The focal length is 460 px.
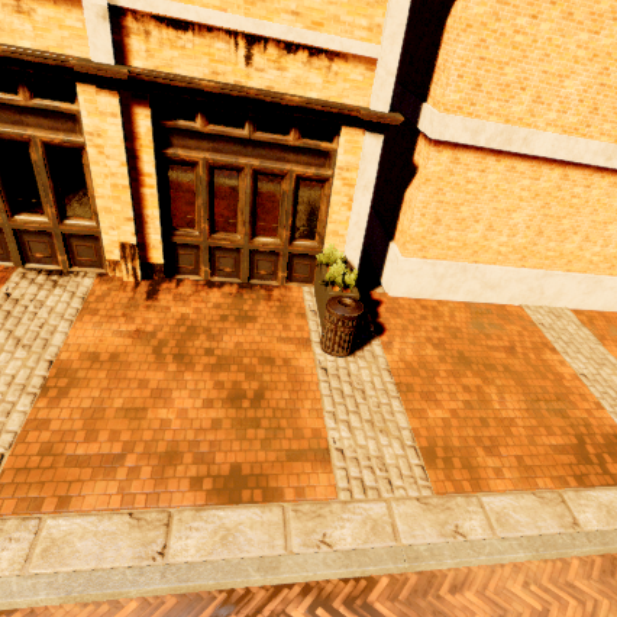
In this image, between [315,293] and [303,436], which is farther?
[315,293]

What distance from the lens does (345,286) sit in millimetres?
8232

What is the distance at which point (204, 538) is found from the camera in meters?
4.84

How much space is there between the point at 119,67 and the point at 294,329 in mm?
4482

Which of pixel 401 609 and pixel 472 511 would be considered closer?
pixel 401 609

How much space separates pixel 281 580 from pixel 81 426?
3.21 metres

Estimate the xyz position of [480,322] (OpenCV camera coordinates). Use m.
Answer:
(3.61, 0.31, 9.40)

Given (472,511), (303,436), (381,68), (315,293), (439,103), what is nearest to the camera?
(472,511)

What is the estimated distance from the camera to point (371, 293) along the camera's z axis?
388 inches

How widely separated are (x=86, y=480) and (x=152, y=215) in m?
4.78

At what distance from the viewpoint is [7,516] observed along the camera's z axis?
490cm

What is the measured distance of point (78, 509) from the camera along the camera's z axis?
5.05 metres

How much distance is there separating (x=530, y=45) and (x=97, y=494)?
894cm

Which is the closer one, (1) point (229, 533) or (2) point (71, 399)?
(1) point (229, 533)

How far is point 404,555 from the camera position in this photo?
189 inches

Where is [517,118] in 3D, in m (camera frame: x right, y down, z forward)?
(3.69, -3.28, 8.23)

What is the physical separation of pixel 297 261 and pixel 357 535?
18.9 feet

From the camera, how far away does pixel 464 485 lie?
18.8 ft

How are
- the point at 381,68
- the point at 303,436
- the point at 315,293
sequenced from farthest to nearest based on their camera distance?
the point at 315,293, the point at 381,68, the point at 303,436

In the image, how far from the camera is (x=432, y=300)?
993cm

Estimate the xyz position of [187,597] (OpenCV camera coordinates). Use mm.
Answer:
(-1199, 2881, 4430)

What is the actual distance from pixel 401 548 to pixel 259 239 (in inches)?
243

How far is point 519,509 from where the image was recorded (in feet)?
18.0
